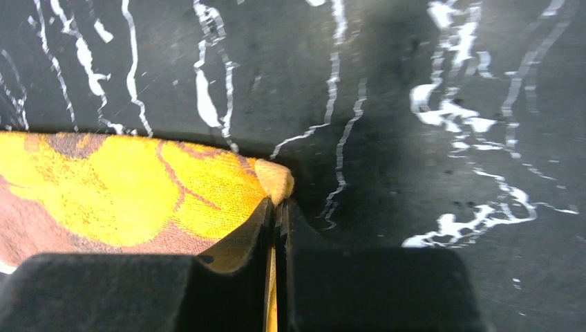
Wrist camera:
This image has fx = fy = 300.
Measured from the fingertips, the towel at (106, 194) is 0.112m away.
